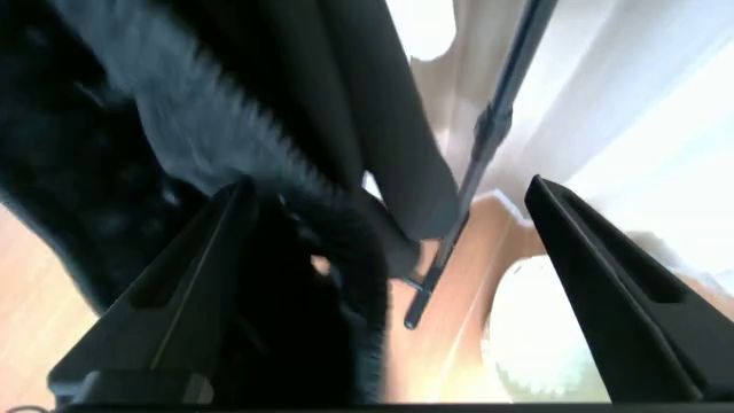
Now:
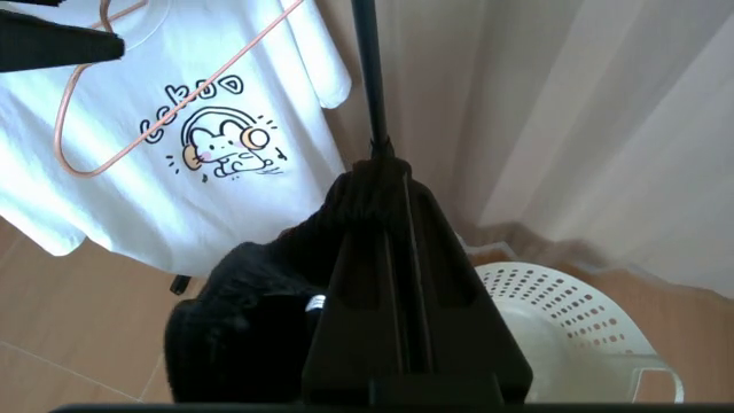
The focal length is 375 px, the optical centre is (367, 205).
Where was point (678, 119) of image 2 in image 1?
out of view
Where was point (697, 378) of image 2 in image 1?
out of view
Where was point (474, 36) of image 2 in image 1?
out of view
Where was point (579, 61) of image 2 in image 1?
out of view
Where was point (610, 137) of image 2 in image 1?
out of view
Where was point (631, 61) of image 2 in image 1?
out of view
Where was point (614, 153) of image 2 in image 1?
out of view
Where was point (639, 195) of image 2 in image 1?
out of view
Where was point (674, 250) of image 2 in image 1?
out of view
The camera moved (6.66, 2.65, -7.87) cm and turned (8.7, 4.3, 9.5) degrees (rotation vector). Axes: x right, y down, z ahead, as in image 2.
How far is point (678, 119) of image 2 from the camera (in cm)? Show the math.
In image 1: out of view, so can't triangulate
Estimated depth ≈ 60.0 cm
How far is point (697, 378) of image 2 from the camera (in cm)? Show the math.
In image 1: out of view, so can't triangulate
Estimated depth ≈ 102.0 cm
